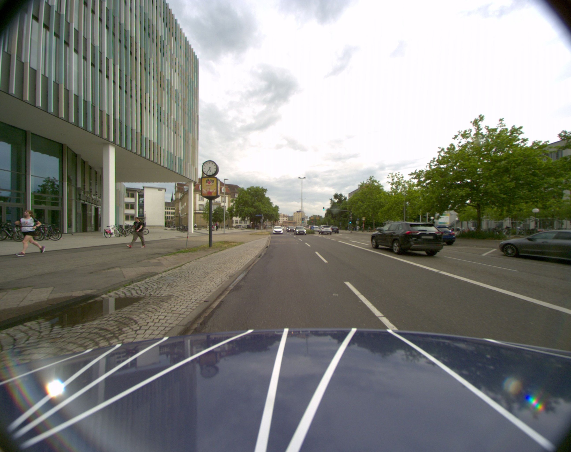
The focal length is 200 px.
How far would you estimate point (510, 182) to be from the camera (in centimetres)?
2030

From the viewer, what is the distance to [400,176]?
35166 mm

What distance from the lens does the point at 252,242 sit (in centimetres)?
1870

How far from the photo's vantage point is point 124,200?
4526 cm

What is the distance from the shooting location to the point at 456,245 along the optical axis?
17.3 m

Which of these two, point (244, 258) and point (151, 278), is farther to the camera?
point (244, 258)

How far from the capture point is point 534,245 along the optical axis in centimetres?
926

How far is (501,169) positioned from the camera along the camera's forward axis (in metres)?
18.9

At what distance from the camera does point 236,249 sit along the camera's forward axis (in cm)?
1352

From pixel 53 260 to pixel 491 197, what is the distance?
30322 millimetres

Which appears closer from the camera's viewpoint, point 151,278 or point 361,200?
point 151,278

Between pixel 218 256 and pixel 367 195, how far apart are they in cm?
4396

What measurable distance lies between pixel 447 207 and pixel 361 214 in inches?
998

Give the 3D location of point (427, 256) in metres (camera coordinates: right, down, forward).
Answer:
(5.87, 1.16, 8.36)

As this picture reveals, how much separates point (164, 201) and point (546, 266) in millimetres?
75698

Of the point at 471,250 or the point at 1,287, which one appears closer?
the point at 1,287

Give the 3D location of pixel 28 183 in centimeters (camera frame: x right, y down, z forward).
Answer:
(-1936, -338, 1504)

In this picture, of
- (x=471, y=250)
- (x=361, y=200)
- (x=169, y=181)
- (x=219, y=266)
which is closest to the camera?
(x=219, y=266)

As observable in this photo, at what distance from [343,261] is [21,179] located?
27.7 meters

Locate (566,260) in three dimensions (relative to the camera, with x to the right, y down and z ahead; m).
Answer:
(11.47, 1.32, 8.20)

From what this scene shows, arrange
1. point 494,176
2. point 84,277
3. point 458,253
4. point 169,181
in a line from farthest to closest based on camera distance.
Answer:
point 169,181 → point 494,176 → point 458,253 → point 84,277

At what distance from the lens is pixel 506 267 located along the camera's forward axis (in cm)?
868

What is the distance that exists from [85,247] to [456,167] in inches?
1201
